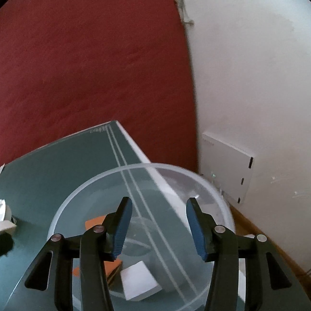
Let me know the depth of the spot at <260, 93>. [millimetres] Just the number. 459
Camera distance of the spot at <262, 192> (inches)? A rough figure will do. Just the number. 24
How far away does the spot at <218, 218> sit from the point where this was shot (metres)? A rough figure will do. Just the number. 0.14
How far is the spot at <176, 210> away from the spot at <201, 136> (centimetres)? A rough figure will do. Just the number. 81
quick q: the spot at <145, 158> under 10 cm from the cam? no
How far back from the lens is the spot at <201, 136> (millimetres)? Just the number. 932
